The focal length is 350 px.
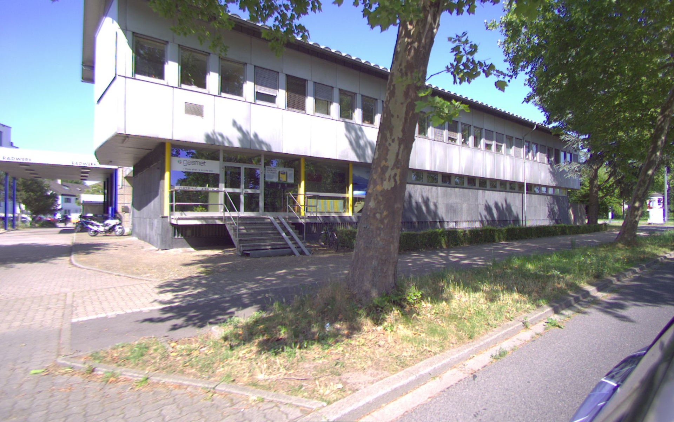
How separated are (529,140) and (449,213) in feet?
40.3

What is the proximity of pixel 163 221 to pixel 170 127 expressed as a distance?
130 inches

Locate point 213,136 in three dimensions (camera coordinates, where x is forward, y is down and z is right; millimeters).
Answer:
(13551, -2626, -4638)

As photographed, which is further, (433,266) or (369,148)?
(369,148)

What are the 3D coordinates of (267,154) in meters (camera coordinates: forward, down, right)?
(16.15, -2.33, -3.02)

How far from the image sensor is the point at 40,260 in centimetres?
1117

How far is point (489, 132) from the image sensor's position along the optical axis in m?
25.5

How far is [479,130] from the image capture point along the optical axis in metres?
24.9

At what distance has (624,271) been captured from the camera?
26.3 feet

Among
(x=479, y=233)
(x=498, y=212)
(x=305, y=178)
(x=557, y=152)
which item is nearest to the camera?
(x=479, y=233)

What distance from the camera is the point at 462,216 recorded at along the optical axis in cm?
2418

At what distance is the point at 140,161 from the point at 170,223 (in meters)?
6.04

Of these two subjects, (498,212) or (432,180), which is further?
(498,212)

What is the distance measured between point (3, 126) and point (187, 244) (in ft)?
269

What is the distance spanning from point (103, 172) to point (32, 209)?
17505 mm

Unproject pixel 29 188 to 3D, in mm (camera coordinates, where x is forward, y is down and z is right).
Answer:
(37098, -1915, -32284)

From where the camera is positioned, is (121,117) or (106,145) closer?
(121,117)

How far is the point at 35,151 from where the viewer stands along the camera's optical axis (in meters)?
22.4

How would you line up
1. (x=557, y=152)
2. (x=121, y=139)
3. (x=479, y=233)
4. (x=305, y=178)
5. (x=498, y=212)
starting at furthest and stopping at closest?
(x=557, y=152)
(x=498, y=212)
(x=305, y=178)
(x=479, y=233)
(x=121, y=139)

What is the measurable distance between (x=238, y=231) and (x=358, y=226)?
25.0 ft

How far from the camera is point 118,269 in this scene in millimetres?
8949

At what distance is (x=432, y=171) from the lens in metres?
22.4

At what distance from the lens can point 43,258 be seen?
37.6ft
